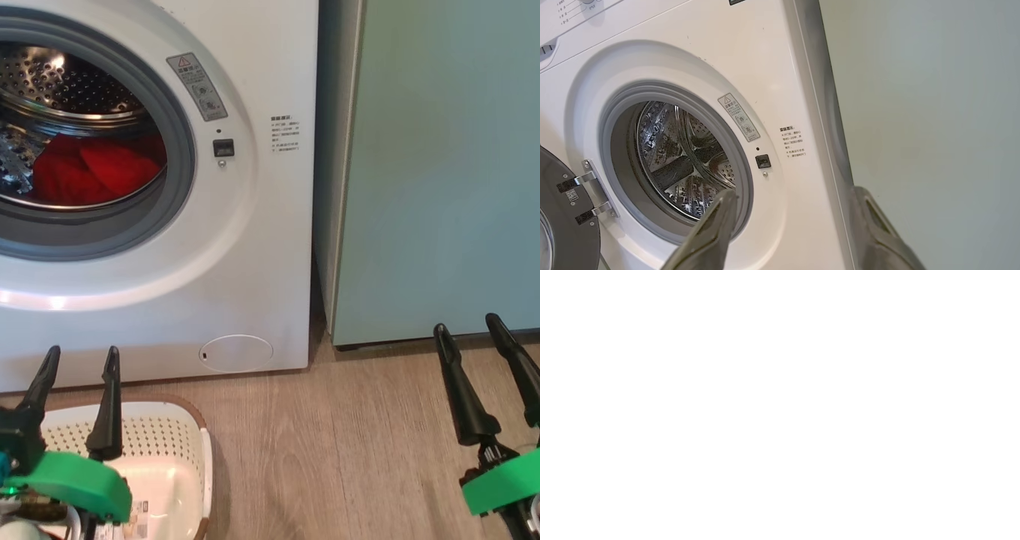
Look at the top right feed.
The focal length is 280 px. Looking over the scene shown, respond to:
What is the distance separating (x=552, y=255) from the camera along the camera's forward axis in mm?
502

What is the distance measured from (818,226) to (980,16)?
35.0 cm

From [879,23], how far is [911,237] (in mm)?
306

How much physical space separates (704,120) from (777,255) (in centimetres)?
26.6

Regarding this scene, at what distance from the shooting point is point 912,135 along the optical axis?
1.169 feet

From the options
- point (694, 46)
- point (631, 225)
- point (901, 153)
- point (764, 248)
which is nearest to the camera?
point (901, 153)

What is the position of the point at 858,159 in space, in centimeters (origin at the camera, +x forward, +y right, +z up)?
(38.7, 11.2, -3.5)

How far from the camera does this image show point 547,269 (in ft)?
1.617

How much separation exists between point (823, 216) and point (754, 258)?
189mm

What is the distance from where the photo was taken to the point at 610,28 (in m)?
0.445

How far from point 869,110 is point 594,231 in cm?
60.2

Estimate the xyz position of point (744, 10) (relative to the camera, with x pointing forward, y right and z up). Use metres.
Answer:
(0.368, -0.044, 0.161)

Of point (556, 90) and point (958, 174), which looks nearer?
point (958, 174)

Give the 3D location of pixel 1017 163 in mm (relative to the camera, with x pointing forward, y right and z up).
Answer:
(328, 300, -36)

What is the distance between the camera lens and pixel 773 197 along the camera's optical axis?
46.4 cm

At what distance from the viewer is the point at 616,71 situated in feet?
1.578

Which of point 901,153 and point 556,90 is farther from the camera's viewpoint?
point 556,90

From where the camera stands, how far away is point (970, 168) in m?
0.346

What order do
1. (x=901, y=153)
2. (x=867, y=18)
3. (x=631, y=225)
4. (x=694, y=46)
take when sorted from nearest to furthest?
(x=867, y=18) < (x=901, y=153) < (x=694, y=46) < (x=631, y=225)

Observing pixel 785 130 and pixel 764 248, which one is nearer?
pixel 785 130

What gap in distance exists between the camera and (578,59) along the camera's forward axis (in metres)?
0.486

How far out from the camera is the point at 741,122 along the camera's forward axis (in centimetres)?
43.8

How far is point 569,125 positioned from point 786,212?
1.516 feet
